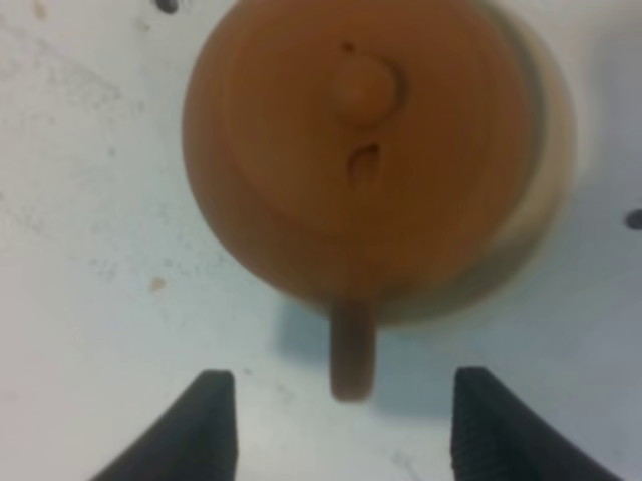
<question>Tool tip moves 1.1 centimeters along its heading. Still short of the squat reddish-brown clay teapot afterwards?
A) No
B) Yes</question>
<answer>B) Yes</answer>
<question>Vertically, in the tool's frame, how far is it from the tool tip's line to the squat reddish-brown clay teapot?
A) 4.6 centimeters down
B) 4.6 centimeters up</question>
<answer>B) 4.6 centimeters up</answer>
